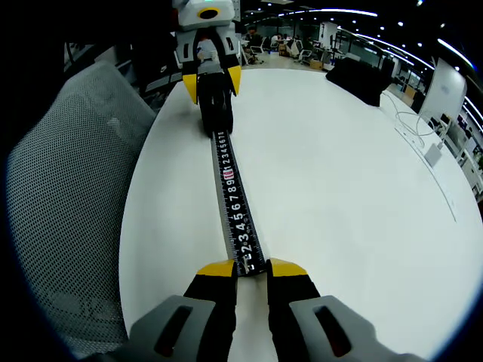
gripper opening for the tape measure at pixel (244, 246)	0.026 m
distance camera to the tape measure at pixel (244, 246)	0.122 m
